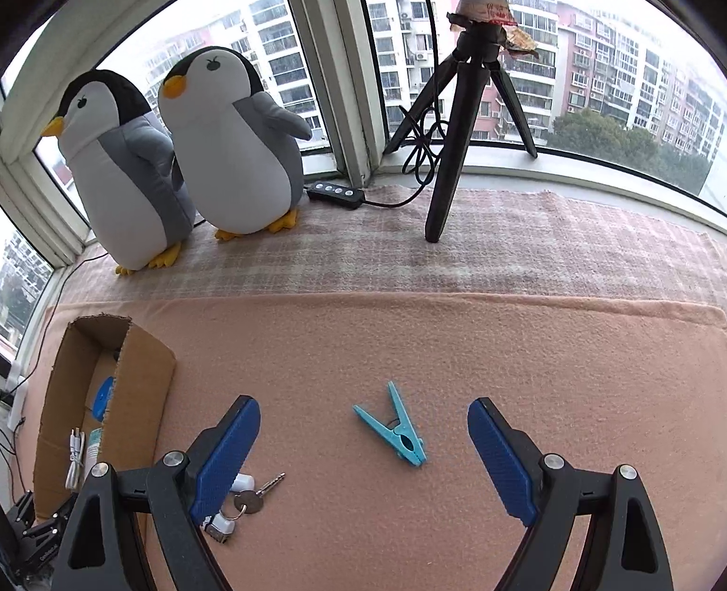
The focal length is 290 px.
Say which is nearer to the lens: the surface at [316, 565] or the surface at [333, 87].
surface at [316, 565]
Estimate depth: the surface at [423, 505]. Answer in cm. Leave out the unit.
13.9
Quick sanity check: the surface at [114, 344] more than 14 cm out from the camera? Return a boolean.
true
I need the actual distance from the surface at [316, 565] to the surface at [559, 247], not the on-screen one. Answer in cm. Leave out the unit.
32.6
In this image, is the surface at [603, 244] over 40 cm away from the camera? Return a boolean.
false
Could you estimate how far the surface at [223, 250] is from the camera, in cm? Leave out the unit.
30.6
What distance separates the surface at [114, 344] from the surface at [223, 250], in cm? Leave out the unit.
16.9
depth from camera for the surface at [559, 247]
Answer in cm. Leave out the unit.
23.2
